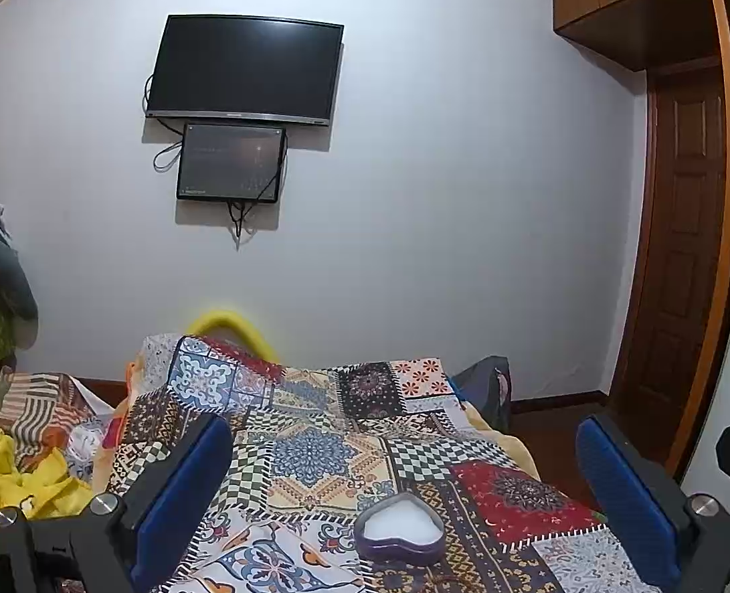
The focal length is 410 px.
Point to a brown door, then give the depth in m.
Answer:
(678, 256), 1.629 m

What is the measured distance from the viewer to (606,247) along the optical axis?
195.6cm

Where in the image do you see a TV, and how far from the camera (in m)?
(246, 69), 1.348 m

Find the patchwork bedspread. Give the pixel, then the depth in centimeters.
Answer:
[296, 472], 51.9 centimeters

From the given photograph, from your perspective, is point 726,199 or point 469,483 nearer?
point 469,483

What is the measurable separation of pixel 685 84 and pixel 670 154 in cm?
42.4

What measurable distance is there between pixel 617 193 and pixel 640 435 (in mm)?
1326

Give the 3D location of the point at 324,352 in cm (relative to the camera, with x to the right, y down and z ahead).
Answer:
(-17.0, 23.4, 171.9)

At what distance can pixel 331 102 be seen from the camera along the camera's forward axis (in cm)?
145.2

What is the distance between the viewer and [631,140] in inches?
73.54

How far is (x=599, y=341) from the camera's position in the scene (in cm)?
208.1

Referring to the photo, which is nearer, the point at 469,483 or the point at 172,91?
the point at 469,483

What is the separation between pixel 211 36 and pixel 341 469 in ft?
5.11

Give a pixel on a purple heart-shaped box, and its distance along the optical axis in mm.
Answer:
[400,532], 407 mm

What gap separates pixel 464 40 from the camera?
156.7 cm

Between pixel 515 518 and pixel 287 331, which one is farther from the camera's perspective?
pixel 287 331

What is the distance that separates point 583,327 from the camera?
202.5 cm

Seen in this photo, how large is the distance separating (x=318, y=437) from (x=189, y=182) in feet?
3.84

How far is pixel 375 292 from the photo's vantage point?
171.5 cm

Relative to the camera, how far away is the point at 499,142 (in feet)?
5.59

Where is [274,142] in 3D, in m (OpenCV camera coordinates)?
(-0.344, -0.568, 1.436)
